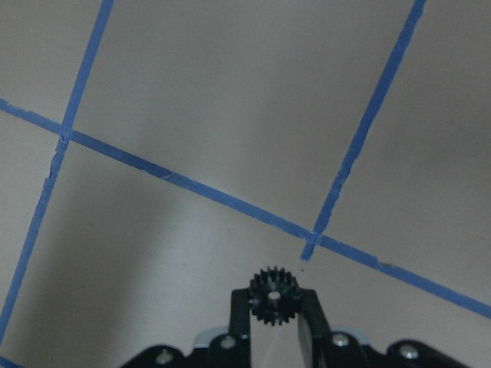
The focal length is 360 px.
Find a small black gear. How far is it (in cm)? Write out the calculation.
Pixel: (275, 298)
Endpoints: (273, 268), (276, 320)
Span in pixels = √((276 - 273)² + (320 - 268)²) = 52 px
Physical span ≈ 2.1 cm
Distance from the camera = focal length · physical span / span in pixels = 360 · 2.1 / 52 = 14.5 cm
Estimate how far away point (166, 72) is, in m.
0.310
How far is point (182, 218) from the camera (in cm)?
31.8
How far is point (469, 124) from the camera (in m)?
0.285
